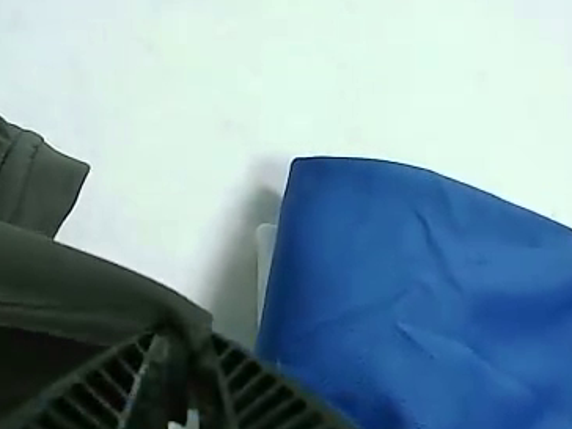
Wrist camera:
Figure out whether the spot at (371, 417) or the spot at (547, 194) is nearer the camera.
[A] the spot at (371, 417)
[B] the spot at (547, 194)

A

Do you think the spot at (549, 294) or the spot at (514, 165) is closer to the camera?
[A] the spot at (514, 165)
[B] the spot at (549, 294)

B

Determine the distance from the spot at (547, 194) to the spot at (558, 374).
[A] 249 millimetres
[B] 119 millimetres

B

Can you tell how far the spot at (423, 253) is from the camera?
[A] 491 millimetres
[B] 235 millimetres

B

depth of the spot at (461, 327)
[A] 222 millimetres
[B] 421 millimetres

A

Not the pixel distance, the real one: how far is the spot at (549, 294) from the spot at (371, 417)?
[A] 22 millimetres
[B] 34 millimetres
[C] 54 millimetres
[D] 86 millimetres

D

Along the viewing direction, how far away is the spot at (558, 374)?
[A] 64 millimetres
[B] 235 millimetres
[C] 451 millimetres
[D] 123 millimetres

B

